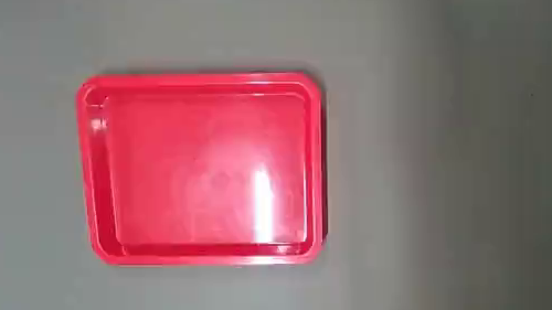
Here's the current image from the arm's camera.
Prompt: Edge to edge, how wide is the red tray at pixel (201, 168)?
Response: 343 millimeters

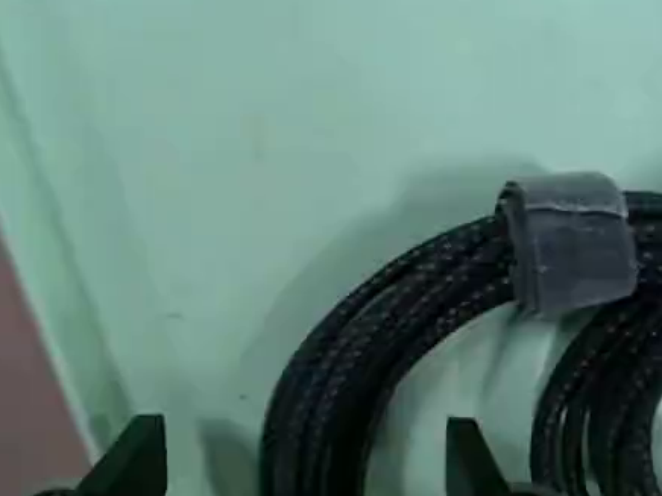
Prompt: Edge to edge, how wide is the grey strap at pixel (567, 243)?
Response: 24 millimeters

